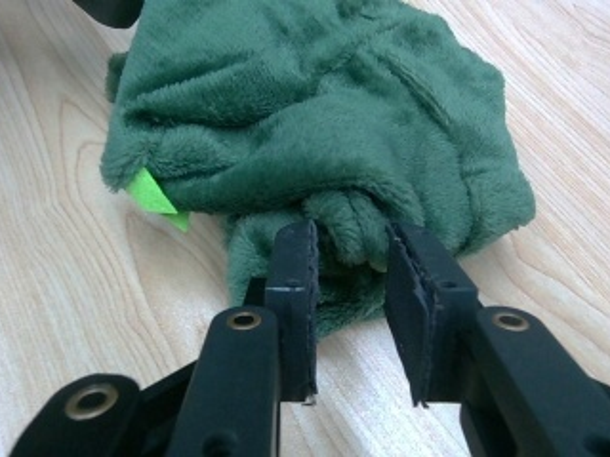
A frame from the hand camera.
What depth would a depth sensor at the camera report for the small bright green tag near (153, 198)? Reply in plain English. The small bright green tag near (153, 198) sits about 126 mm away.
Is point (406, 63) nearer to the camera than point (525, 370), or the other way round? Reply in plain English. The nearer one is point (525, 370).
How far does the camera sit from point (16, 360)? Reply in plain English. 138 mm.
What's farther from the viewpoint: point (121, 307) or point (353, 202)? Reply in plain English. Point (121, 307) is deeper.
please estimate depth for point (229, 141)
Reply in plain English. About 133 mm.
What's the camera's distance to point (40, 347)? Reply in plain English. About 140 mm.
